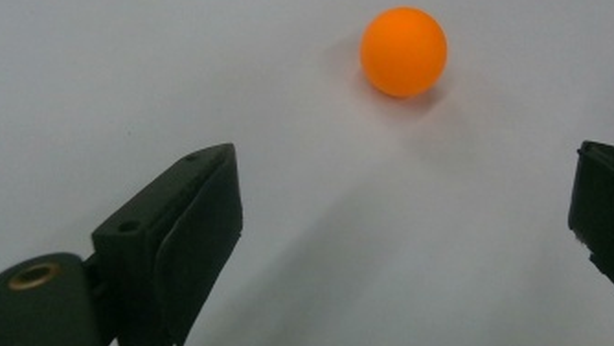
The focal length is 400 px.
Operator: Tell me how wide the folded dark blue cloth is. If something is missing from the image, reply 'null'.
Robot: null
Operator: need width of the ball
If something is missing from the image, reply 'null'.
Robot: 1.5 inches
